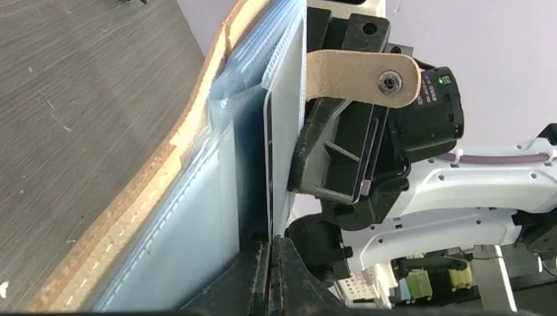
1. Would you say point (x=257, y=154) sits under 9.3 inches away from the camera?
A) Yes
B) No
A
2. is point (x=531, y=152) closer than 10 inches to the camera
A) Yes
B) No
B
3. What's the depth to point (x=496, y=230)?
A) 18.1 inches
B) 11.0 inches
A
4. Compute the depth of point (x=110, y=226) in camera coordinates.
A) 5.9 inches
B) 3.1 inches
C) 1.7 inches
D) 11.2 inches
B
